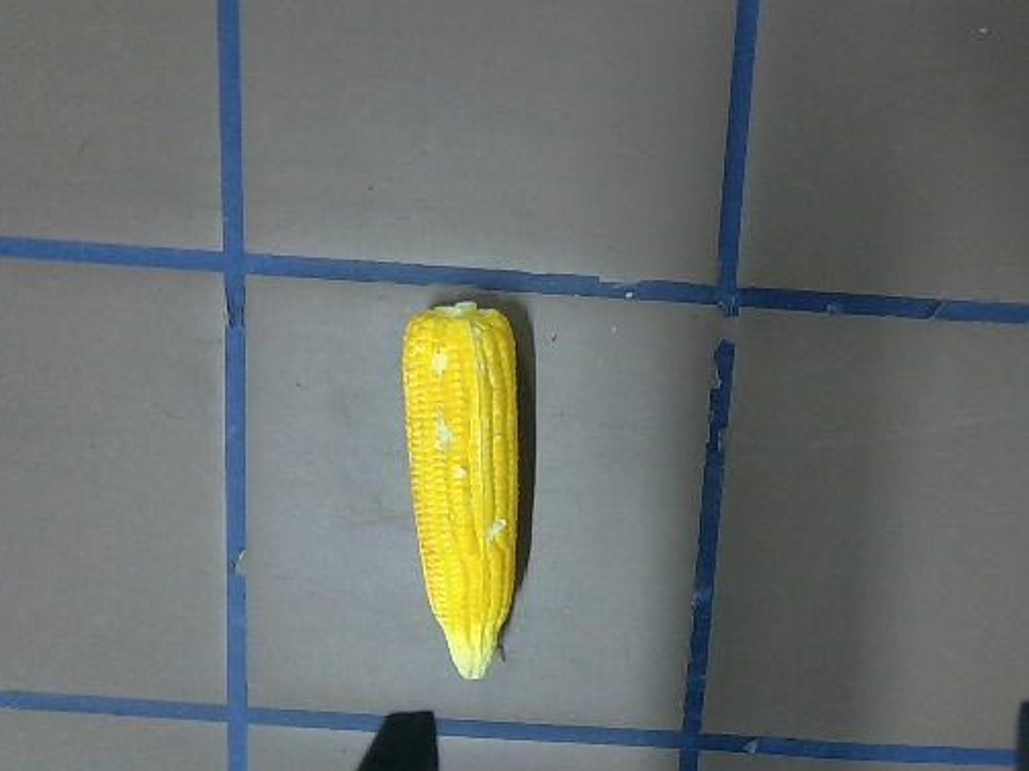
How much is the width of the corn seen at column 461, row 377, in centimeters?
The estimated width of the corn seen at column 461, row 377 is 4.7 centimeters.
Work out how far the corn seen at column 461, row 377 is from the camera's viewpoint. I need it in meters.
The range from the camera to the corn seen at column 461, row 377 is 0.418 meters.
